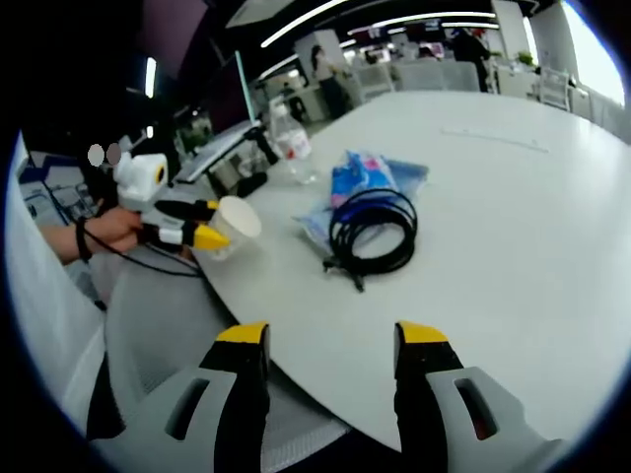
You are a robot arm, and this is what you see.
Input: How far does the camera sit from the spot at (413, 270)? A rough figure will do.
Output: 214 mm
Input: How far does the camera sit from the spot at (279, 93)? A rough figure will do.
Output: 3761 mm
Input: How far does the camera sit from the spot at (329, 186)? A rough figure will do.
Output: 402 mm
